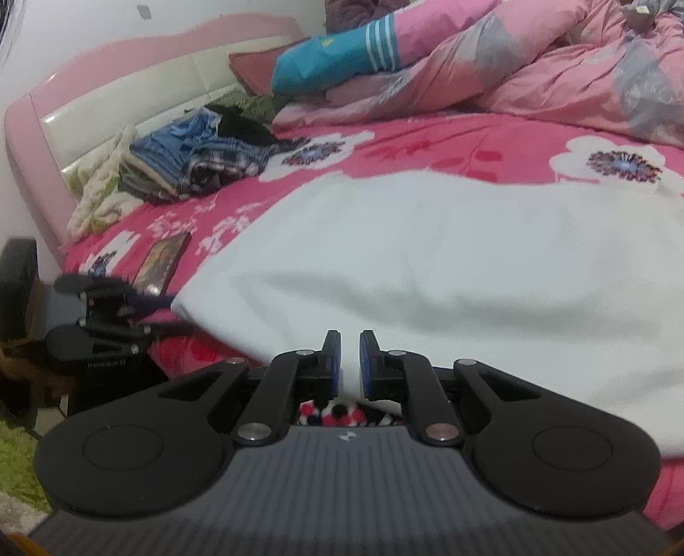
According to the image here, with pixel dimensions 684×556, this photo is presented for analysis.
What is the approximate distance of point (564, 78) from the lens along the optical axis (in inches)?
18.04

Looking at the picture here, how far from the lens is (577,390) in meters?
0.13

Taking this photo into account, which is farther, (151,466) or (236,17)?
(236,17)

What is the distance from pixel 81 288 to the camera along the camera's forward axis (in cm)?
22.3

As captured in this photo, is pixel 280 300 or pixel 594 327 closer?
pixel 594 327

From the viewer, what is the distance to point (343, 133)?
0.70 metres

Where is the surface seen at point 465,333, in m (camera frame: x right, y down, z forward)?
(0.074, 0.042, 0.189)

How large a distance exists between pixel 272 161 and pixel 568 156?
1.925 feet

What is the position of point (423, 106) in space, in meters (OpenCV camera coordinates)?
(0.179, -0.374, 0.668)

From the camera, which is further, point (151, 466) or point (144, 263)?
point (144, 263)

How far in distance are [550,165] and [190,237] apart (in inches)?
20.96

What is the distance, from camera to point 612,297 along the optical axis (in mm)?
167

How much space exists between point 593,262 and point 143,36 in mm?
1389

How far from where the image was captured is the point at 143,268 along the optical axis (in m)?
0.39

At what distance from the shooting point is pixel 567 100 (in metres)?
0.45

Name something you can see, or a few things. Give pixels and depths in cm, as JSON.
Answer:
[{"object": "pink headboard", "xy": [107, 90], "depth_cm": 69.8}, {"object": "dark flat book", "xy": [163, 261], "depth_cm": 38.7}, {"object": "teal cushion", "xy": [334, 60], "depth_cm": 70.4}]

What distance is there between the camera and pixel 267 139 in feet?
2.43

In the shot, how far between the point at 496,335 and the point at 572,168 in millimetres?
331
